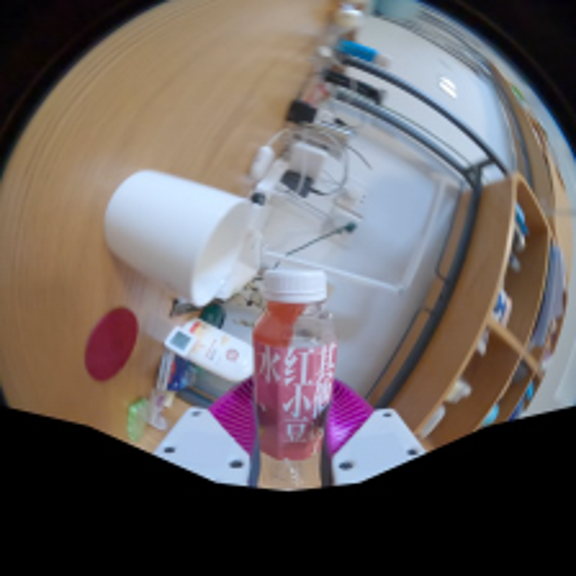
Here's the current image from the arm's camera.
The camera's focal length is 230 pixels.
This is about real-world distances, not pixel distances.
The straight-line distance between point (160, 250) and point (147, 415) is 33.2 centimetres.
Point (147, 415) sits 27.1 centimetres from the camera.
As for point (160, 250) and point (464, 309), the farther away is point (464, 309).
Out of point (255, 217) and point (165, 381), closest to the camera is point (165, 381).
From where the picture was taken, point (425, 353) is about 46.0 centimetres away.
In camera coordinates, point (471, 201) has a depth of 40.5 centimetres.
